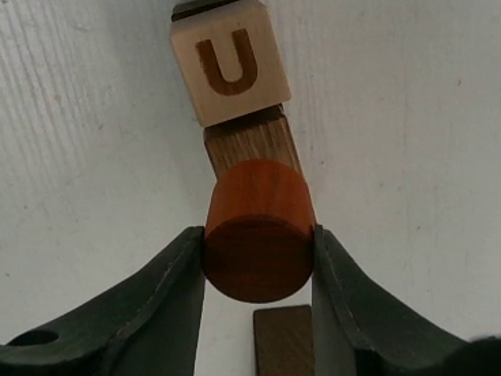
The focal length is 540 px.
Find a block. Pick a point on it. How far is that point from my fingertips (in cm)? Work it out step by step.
Where the fingertips would meet: pixel (259, 237), depth ≈ 14.9 cm
Block: pixel (225, 48), depth ≈ 15.5 cm
Forward = object depth − fingertip depth = 15.5 − 14.9 = 0.6 cm
Right of the fingertips ≈ -1.0 cm
Down from the fingertips ≈ -5.4 cm
Straight-line distance = √(forward² + right² + down²) = √(0.6² + (-1.0)² + (-5.4)²) = 5.5 cm
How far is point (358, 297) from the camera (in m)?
0.09
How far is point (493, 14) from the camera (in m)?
0.23
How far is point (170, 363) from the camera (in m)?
0.10
